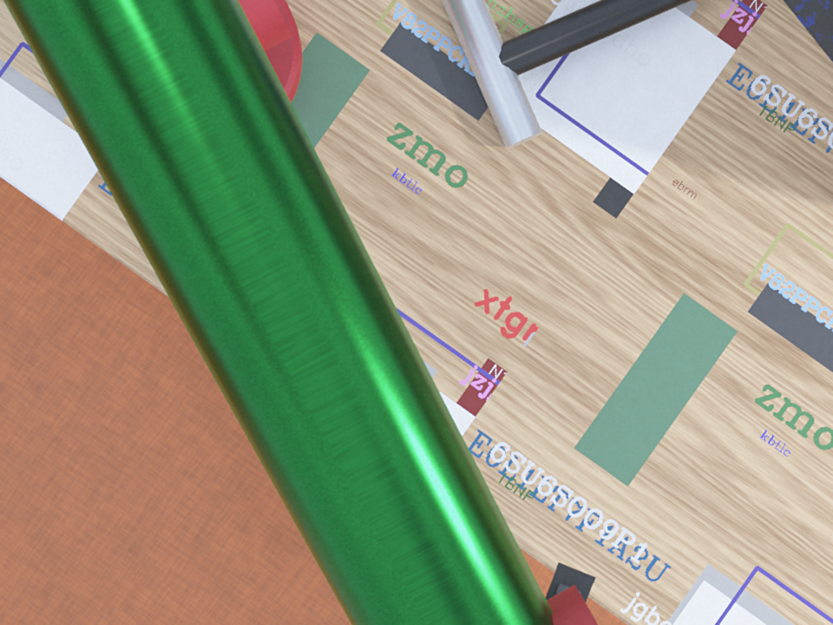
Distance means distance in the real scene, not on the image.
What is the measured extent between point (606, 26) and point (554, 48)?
3.8 centimetres

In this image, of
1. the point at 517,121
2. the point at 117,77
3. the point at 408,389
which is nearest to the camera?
the point at 117,77

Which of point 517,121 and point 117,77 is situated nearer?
point 117,77

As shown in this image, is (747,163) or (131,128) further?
(747,163)

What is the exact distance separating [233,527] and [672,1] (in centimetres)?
105.4

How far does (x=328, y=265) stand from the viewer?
0.608 metres

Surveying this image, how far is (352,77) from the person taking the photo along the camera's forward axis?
1.116 meters

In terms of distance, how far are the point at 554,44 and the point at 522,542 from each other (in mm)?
339

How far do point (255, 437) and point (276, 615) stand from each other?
1357mm

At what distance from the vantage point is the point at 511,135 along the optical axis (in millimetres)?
1089

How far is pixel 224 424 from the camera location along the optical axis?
6.414ft

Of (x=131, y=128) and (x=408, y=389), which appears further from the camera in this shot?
(x=408, y=389)

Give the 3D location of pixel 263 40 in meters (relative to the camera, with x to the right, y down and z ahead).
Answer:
(-0.088, -0.157, 0.931)

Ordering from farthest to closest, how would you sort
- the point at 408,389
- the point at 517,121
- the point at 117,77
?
the point at 517,121, the point at 408,389, the point at 117,77

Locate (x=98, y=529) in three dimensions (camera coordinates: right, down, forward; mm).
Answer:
(-384, 261, 1952)

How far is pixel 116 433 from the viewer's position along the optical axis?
1.955 meters

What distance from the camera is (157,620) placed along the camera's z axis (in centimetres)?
194.9

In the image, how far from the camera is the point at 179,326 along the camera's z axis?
6.425 ft

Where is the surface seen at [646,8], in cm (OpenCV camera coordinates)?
(15.5, -20.5, 109.2)

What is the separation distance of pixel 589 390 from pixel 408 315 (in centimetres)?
13.5

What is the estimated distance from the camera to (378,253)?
1.113 meters

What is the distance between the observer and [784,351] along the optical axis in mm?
1110

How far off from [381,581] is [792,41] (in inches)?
24.55
